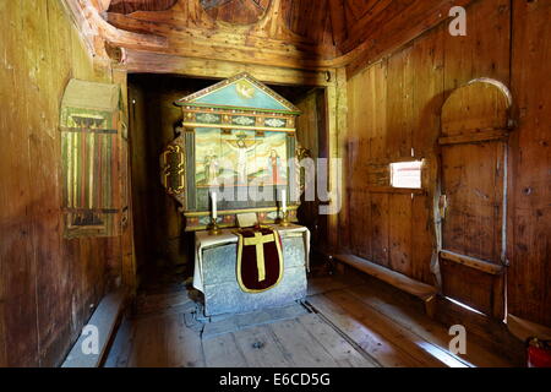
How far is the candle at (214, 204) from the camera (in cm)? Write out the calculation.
Opposite edges: (213, 191), (214, 221)
True size ≈ 39.8 cm
Apparent size = √((214 - 213)² + (221 - 191)²) = 30 px
Focal length ≈ 260 px
Depth = focal length × true size / apparent size = 260 × 39.8 / 30 = 344.9 cm
